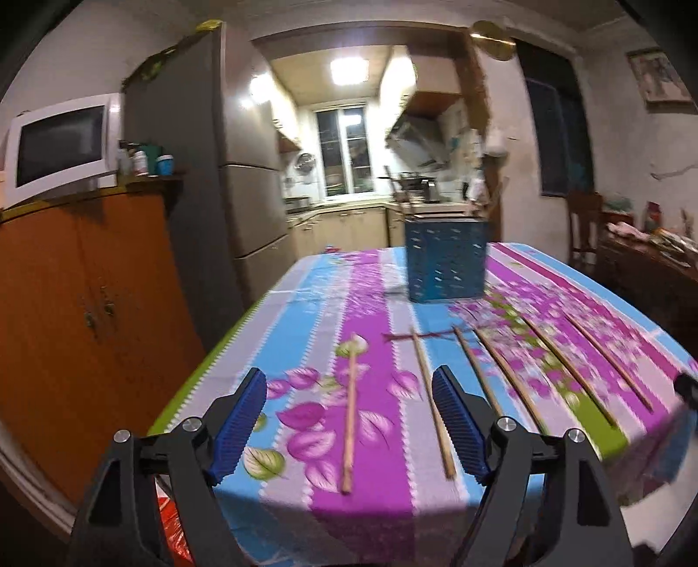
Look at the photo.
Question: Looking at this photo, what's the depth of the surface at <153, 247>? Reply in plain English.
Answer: 72.2 cm.

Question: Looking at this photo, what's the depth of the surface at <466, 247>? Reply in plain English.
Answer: 40.8 cm.

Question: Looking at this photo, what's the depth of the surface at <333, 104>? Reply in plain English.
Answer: 302.3 cm.

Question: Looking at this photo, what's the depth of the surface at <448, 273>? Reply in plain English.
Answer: 43.0 cm.

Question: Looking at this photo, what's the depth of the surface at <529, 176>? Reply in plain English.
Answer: 135.8 cm.

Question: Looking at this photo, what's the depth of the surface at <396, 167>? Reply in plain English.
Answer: 331.8 cm.

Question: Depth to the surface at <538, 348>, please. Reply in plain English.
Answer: Approximately 28.3 cm.

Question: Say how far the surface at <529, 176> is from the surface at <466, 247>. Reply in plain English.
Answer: Best guess: 156.8 cm.

